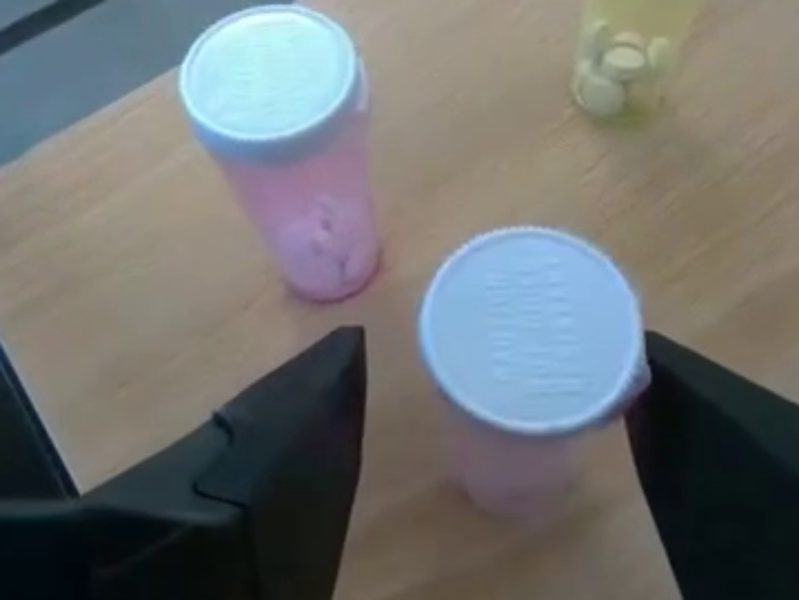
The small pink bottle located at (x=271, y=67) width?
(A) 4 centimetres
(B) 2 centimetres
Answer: (B)
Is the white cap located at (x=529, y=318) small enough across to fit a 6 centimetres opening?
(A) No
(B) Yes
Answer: (B)
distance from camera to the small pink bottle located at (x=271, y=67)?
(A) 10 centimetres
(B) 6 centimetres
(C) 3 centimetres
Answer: (A)
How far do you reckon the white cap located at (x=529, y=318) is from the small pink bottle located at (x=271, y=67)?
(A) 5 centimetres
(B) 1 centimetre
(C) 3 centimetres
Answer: (A)
